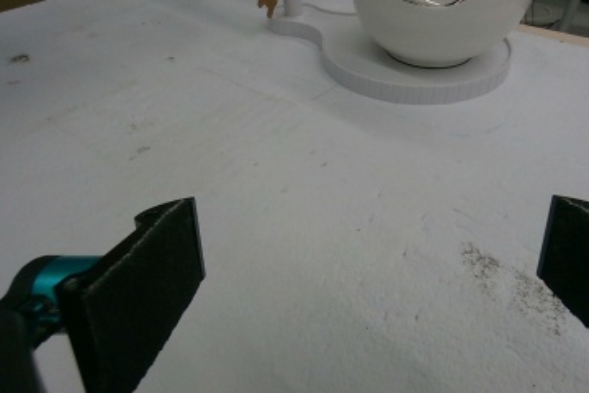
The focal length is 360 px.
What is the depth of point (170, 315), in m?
0.076
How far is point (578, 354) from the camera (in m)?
0.142
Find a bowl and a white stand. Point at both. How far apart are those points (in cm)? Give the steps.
Bowl: at (434, 33), depth ≈ 24.5 cm
White stand: at (359, 64), depth ≈ 29.2 cm
Difference across the image ≈ 4.9 cm
Depth difference = 29.2 - 24.5 = 4.7 cm
Distance = √(difference across the image² + depth difference²) = √(4.9² + 4.7²) = 6.8 cm
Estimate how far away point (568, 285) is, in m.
0.087
